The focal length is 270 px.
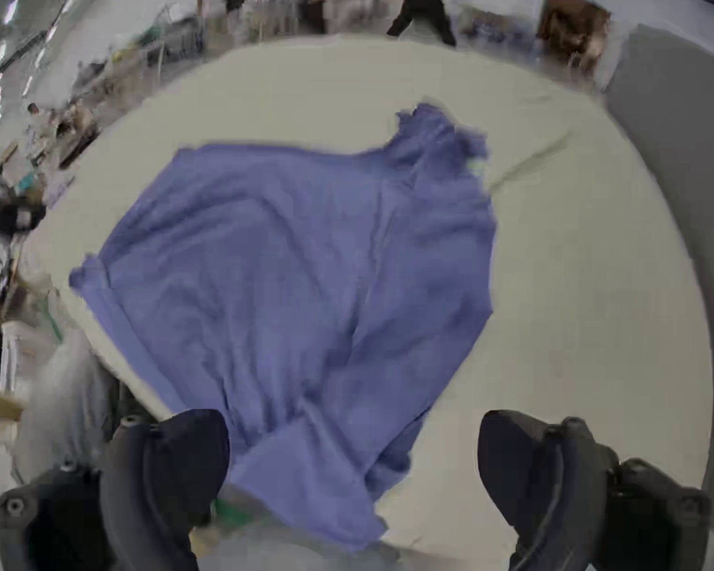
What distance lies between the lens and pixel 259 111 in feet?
1.685

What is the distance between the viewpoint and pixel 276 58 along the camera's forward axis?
841 millimetres

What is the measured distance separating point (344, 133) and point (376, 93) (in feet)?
0.610

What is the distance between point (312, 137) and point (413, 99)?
0.262 meters

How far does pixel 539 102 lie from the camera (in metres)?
0.576

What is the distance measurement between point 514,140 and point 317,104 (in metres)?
0.448

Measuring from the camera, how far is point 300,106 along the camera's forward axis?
50.8cm

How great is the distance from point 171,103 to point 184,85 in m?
0.321

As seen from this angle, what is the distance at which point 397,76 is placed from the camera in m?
0.608

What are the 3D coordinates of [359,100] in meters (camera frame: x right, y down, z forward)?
(0.006, -0.419, 0.510)

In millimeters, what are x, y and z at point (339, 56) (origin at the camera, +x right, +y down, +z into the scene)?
(-62, -866, 767)

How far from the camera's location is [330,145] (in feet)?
1.531

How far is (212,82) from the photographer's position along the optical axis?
75.7cm

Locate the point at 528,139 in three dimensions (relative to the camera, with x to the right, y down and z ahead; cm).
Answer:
(39.8, -33.8, 47.7)

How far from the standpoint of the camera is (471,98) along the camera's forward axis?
0.533m

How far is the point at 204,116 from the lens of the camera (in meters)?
0.550

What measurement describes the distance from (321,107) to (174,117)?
0.518m
